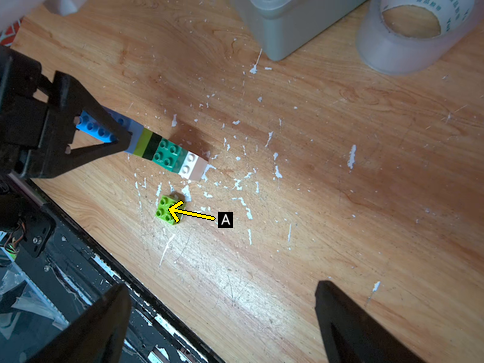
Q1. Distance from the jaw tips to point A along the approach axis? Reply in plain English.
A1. That'd be 17.5cm.

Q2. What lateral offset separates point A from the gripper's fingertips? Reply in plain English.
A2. It comes to 7.5cm left.

